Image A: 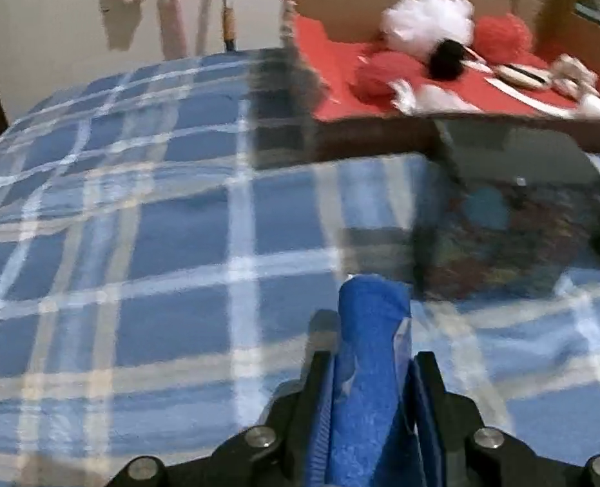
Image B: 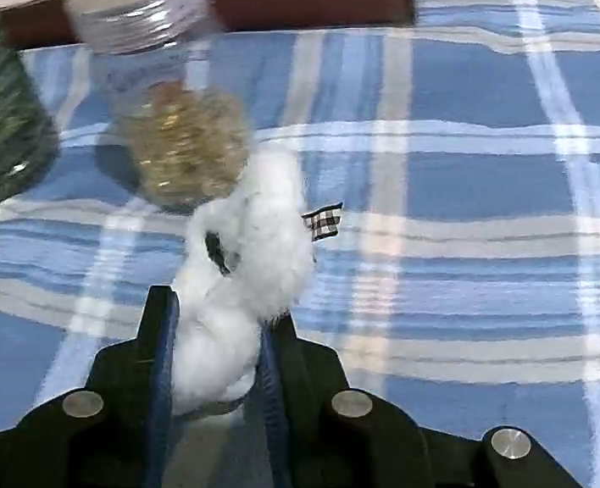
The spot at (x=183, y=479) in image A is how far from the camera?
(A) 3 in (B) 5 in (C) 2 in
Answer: A
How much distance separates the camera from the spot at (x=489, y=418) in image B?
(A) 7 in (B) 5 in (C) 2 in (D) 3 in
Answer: B
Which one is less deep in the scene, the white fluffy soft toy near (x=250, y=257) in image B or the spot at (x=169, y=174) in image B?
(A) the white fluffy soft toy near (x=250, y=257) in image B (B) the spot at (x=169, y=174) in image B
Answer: A
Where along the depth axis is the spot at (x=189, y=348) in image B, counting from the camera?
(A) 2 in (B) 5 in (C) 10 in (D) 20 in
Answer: B
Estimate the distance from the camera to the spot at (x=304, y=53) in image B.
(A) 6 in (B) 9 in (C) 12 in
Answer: B
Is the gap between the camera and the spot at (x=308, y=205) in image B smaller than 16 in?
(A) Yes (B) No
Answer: A
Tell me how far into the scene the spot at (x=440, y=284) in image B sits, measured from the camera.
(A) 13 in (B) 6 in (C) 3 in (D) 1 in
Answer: B
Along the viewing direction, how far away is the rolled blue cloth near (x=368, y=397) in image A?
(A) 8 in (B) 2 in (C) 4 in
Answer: C
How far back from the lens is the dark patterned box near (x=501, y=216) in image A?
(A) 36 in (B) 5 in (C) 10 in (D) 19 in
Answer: B
